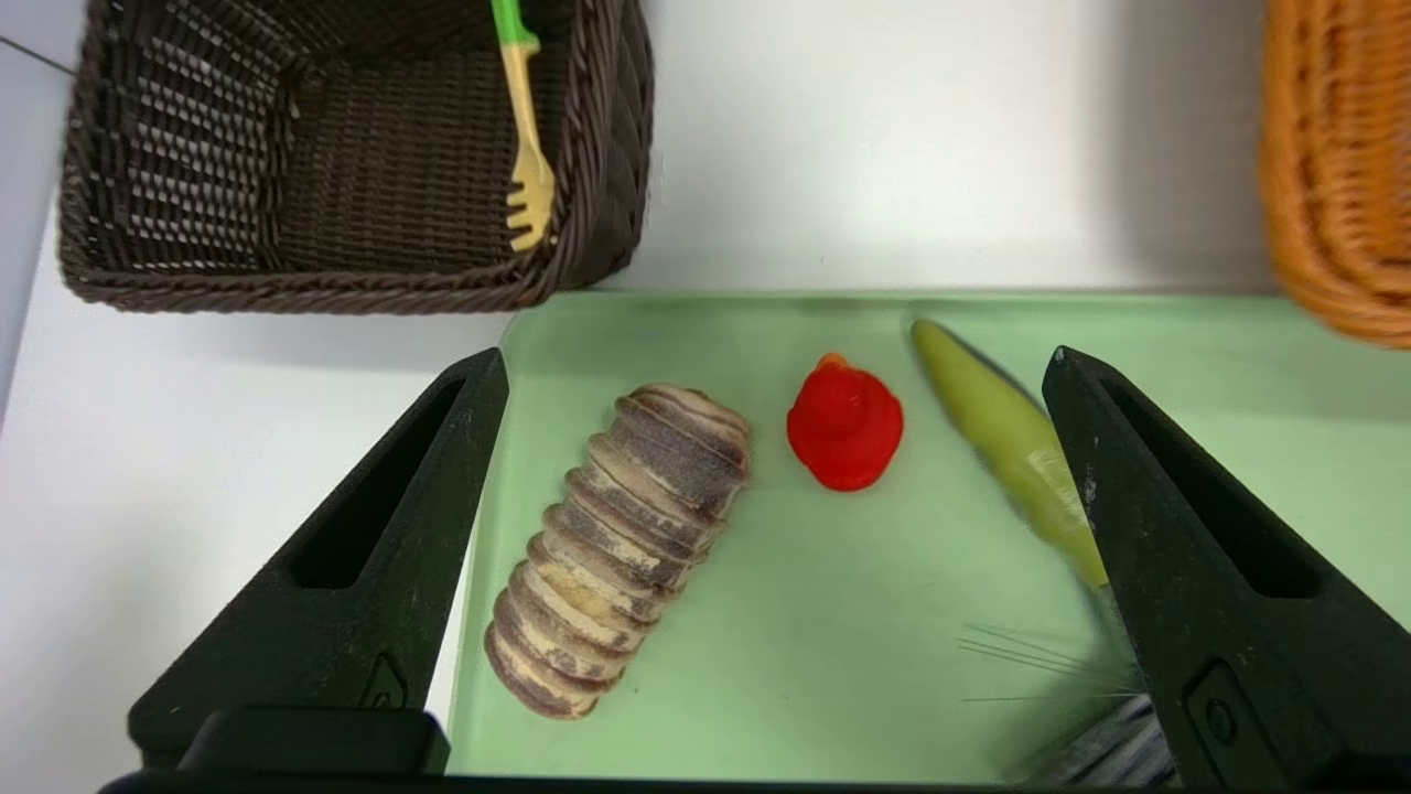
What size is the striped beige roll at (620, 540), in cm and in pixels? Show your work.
Physical size ≈ 15.0 cm
Opposite edges: (521, 702), (708, 398)
Size in pixels = √((708 − 521)² + (702 − 398)²) = 357 px
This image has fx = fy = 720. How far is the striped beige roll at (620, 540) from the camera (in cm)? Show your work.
Distance from the camera = focal length × physical size ÷ size in pixels = 720 × 15.0 ÷ 357 = 30.3 cm
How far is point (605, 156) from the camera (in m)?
0.263
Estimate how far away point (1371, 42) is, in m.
0.257
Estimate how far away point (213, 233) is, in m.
0.398
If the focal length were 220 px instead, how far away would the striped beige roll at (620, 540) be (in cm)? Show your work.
Distance from the camera = focal length × physical size ÷ size in pixels = 220 × 15.0 ÷ 357 = 9.2 cm
